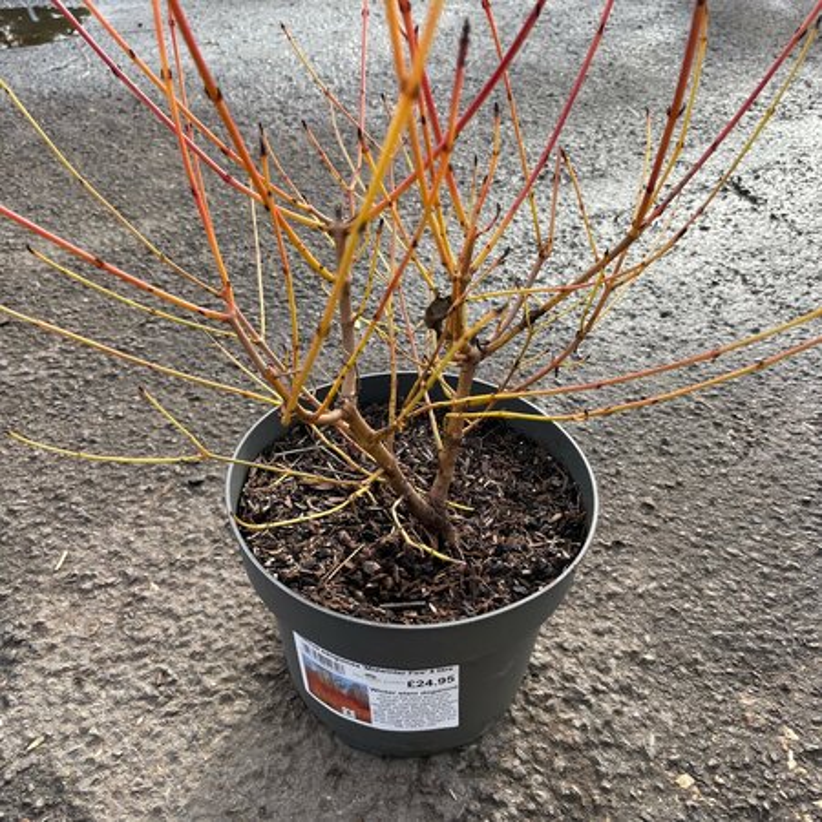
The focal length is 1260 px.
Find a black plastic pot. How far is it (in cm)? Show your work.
Location: (410, 660)
Edges: (337, 733), (559, 430)
Size in pixels = sqrt((559 - 337)^2 + (733 - 430)^2) = 376 px
Physical size ≈ 23.9 cm
Distance from the camera = focal length * physical size / size in pixels = 1260 * 23.9 / 376 = 80.1 cm
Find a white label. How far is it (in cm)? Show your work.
Location: (380, 691)
Edges: (302, 671), (459, 711)
Size in pixels = sqrt((459 - 302)^2 + (711 - 671)^2) = 162 px
Physical size ≈ 10.4 cm
Distance from the camera = focal length * physical size / size in pixels = 1260 * 10.4 / 162 = 80.9 cm
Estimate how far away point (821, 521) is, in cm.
103.8
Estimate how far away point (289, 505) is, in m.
0.865
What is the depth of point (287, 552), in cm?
84.3
